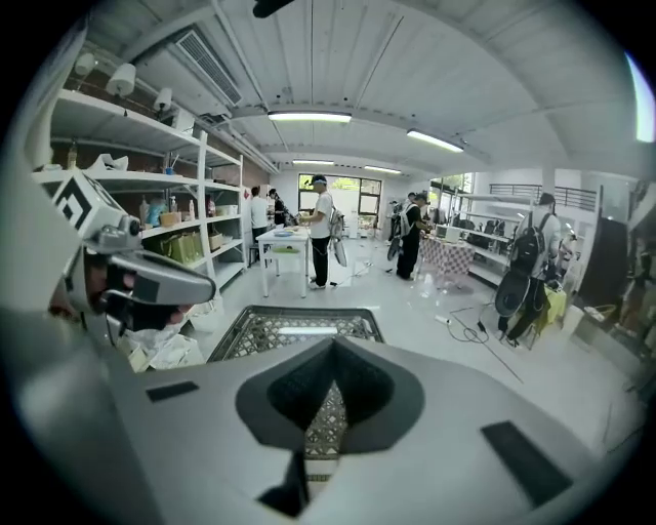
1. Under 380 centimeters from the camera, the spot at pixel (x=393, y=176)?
no
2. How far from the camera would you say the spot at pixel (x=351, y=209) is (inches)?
203.8 inches
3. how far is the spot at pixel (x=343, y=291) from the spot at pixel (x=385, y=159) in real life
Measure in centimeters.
413.5 centimeters
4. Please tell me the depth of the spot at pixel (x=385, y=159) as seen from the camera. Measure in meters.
3.975 meters
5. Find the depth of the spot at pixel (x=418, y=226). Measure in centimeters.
220.3 centimeters
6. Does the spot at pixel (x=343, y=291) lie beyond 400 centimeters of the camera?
no
